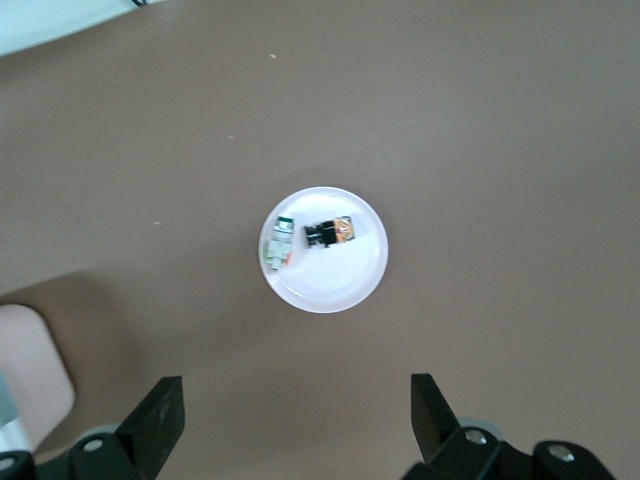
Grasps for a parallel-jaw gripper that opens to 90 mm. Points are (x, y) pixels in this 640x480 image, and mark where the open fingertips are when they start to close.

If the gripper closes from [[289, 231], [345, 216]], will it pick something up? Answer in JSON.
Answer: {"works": false, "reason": "finger_hits_object"}

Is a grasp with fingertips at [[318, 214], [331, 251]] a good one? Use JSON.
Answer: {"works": true}

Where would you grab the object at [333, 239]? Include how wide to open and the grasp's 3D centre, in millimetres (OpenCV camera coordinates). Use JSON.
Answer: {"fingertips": [[325, 213], [334, 249]], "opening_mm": 56, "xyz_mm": [12, -15, 568]}

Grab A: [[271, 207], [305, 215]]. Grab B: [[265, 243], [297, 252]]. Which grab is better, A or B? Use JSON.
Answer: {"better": "B", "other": "slips"}

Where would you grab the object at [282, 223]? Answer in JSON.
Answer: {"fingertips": [[265, 239], [299, 246]]}

